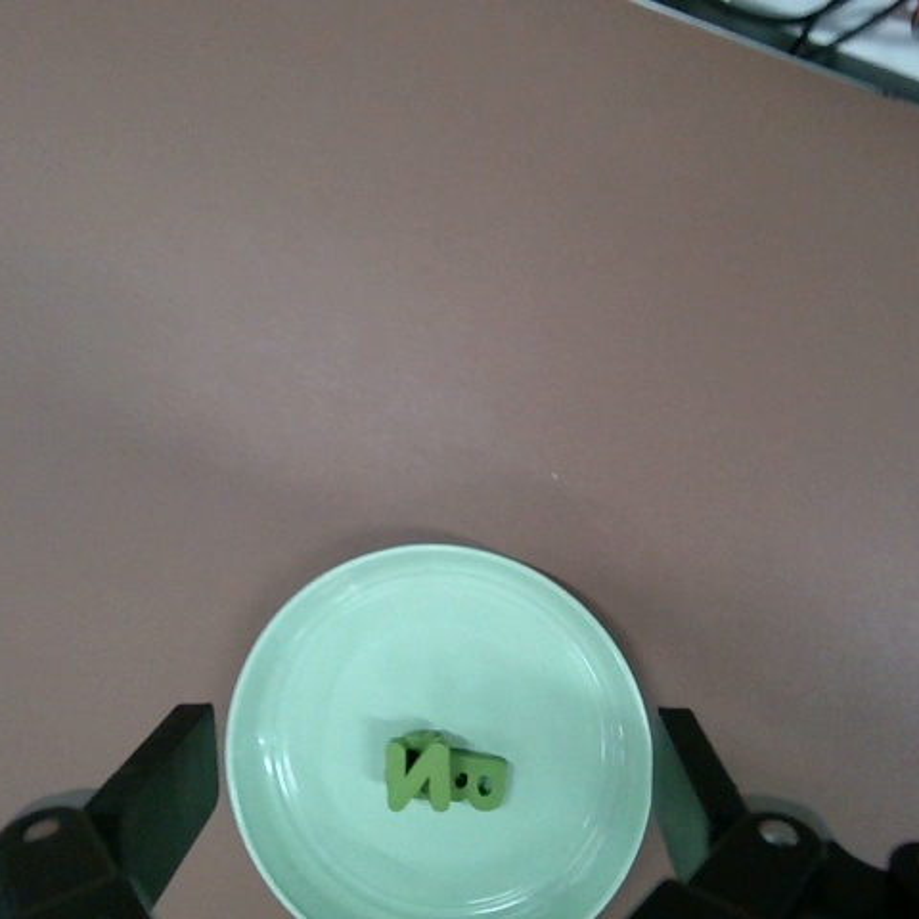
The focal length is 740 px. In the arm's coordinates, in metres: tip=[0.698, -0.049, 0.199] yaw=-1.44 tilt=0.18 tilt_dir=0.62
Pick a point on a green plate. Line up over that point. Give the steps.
Green plate: at (450, 640)
Where the gripper would land: (497, 623)
Offset right in the picture ≈ -0.023 m
Offset up in the picture ≈ -0.008 m
Picture right, in the arm's axes = (cos(yaw), sin(yaw)) = (cos(-1.44), sin(-1.44)) = (0.130, -0.991)
Picture up, in the arm's axes = (-sin(yaw), cos(yaw)) = (0.991, 0.130)
Move = offset right × picture right + offset up × picture up = -0.023 × (0.130, -0.991) + (-0.008) × (0.991, 0.130) = (-0.011, 0.022) m
New position = tip + move = (0.698, -0.049) + (-0.011, 0.022) = (0.687, -0.027) m
Distance to move = √((-0.011)² + 0.022²) = 0.025 m
Lined up to begin with (within 0.02 m)? 0.025 ≥ 0.02, so no
